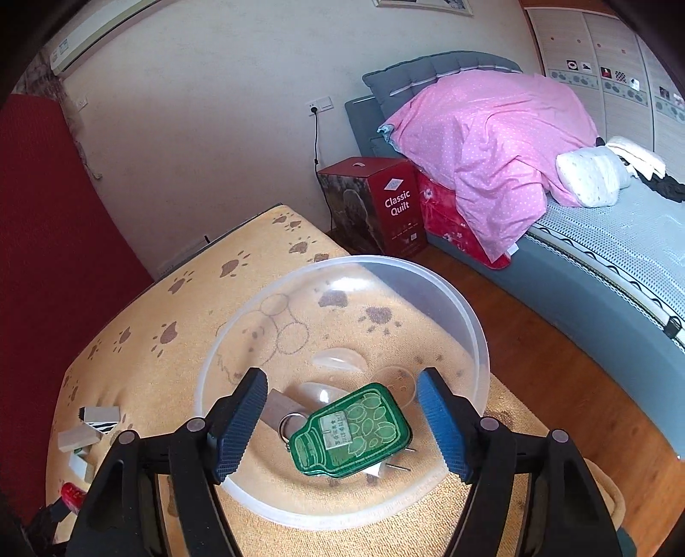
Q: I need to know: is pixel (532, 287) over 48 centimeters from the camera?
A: Yes
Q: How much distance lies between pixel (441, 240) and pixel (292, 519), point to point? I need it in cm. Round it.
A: Around 135 centimeters
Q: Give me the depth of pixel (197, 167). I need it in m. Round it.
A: Around 1.18 meters
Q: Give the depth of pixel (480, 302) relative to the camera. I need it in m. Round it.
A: Around 1.04 meters
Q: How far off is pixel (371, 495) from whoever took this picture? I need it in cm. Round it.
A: Around 13 centimeters
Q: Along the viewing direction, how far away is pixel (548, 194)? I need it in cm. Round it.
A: Around 76 centimeters
